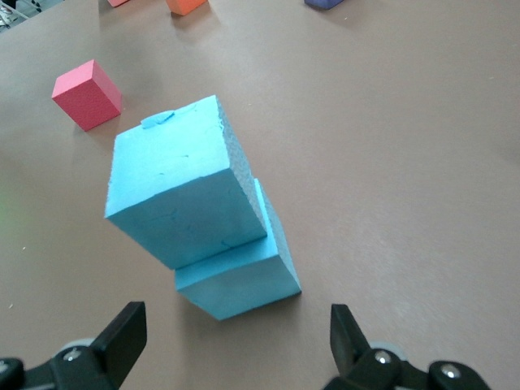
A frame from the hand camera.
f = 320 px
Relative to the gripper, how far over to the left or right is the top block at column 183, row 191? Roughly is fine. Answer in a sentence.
Compared with the fingertips, the top block at column 183, row 191 sits off to the side by 2 centimeters left.
